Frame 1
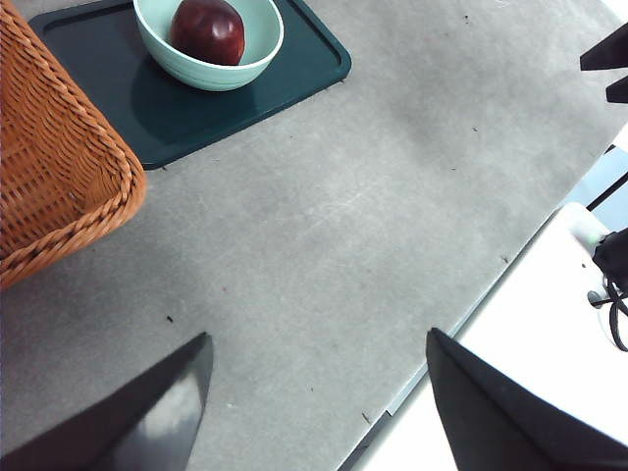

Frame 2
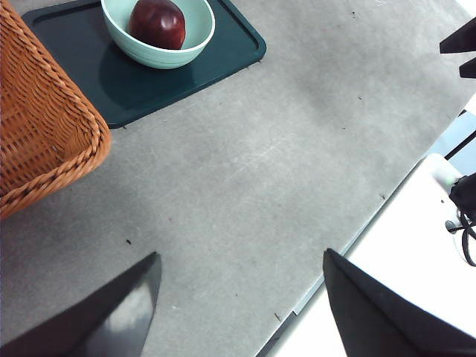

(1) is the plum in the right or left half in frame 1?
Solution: Left
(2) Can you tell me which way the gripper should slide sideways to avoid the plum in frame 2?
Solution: Right
